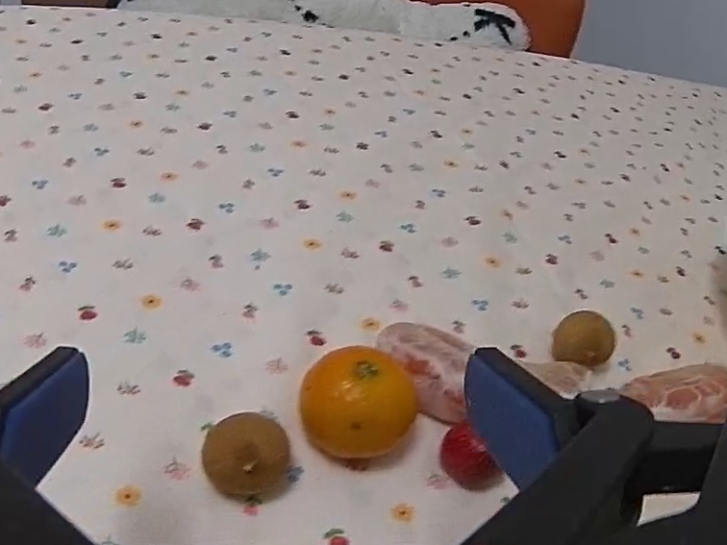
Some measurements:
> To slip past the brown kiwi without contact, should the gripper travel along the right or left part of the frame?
right
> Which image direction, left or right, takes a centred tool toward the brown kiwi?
left
